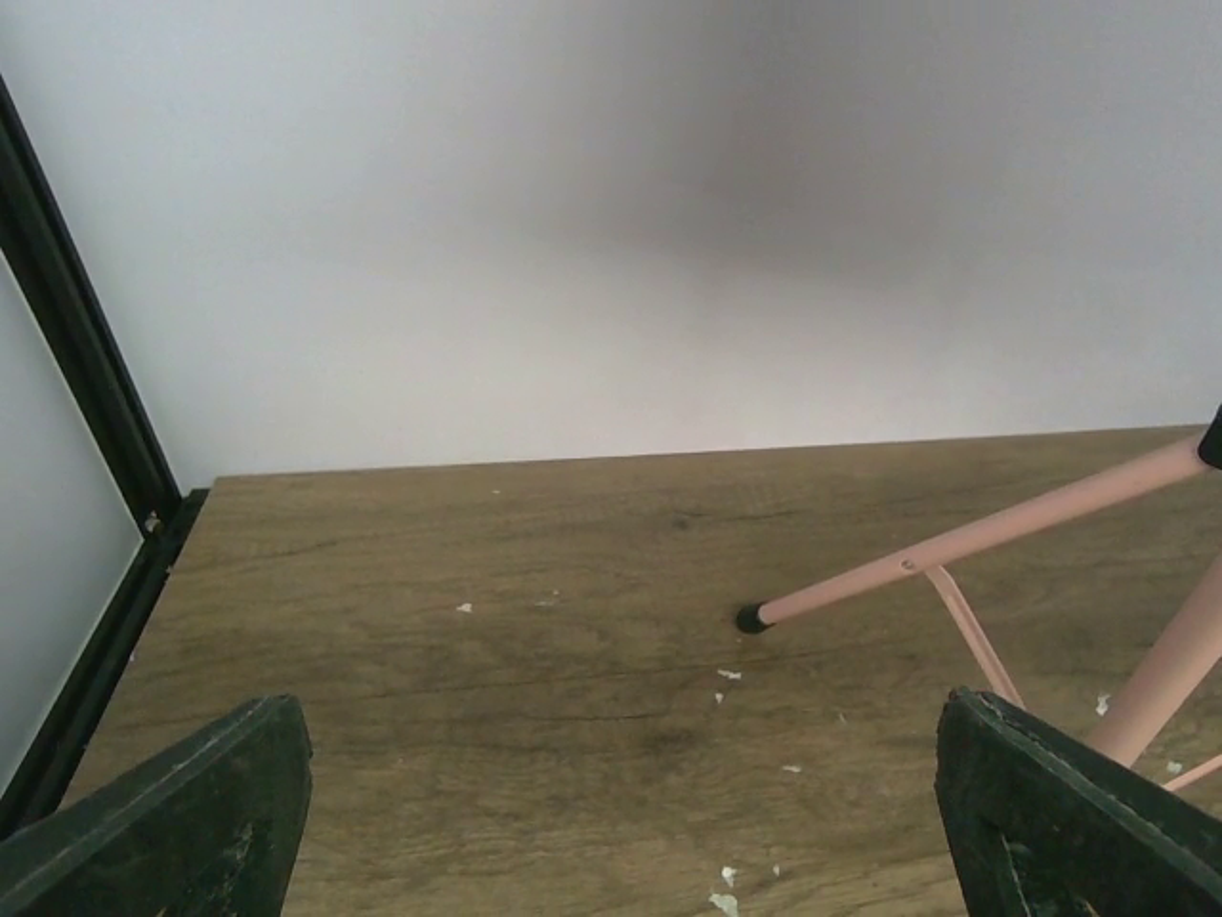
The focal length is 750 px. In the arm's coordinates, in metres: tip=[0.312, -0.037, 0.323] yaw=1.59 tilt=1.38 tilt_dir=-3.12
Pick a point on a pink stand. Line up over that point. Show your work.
Pink stand: at (1186, 650)
Going straight down, the gripper lands: below the picture
Error right in the picture ≈ 0.203 m
Error up in the picture ≈ 0.119 m
Picture right, in the arm's axes = (cos(yaw), sin(yaw)) = (cos(1.59), sin(1.59)) = (-0.019, 1.000)
Picture up, in the arm's axes = (-sin(yaw), cos(yaw)) = (-1.000, -0.019)
Move = error right × picture right + error up × picture up = 0.203 × (-0.019, 1.000) + 0.119 × (-1.000, -0.019) = (-0.123, 0.201) m
New position = tip + move = (0.312, -0.037) + (-0.123, 0.201) = (0.189, 0.164) m
Length of the move = √((-0.123)² + 0.201²) = 0.236 m
Lined up to begin with (within 0.02 m)? 0.236 ≥ 0.02, so no
